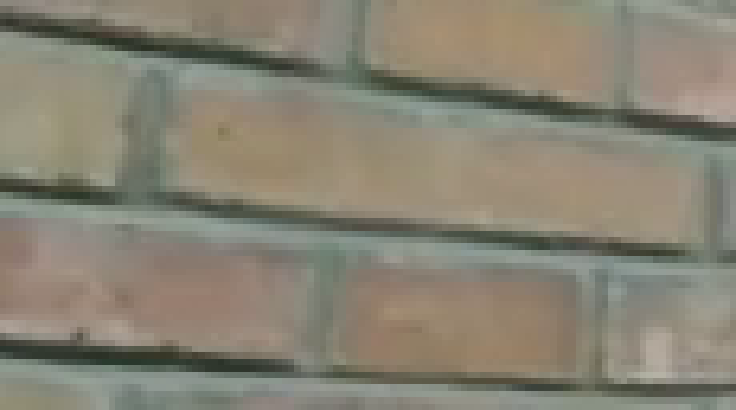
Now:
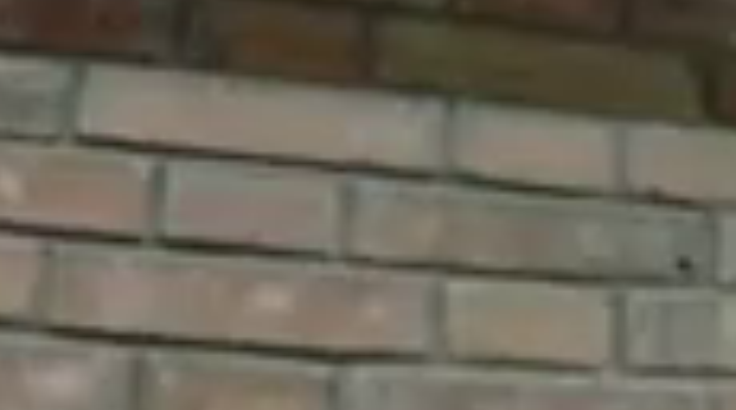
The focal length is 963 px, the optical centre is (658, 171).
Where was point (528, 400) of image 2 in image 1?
out of view
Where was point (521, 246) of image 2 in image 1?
out of view
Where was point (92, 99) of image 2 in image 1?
out of view
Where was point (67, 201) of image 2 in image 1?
out of view
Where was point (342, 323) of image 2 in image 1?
out of view
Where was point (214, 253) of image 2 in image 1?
out of view
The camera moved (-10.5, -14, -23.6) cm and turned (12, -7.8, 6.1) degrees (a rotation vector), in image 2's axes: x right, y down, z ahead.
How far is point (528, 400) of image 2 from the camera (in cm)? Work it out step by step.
Same point in image 1: out of view, so can't triangulate
Depth ≈ 58.6 cm
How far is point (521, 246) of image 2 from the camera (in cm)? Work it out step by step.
Same point in image 1: out of view, so can't triangulate
Depth ≈ 60.9 cm
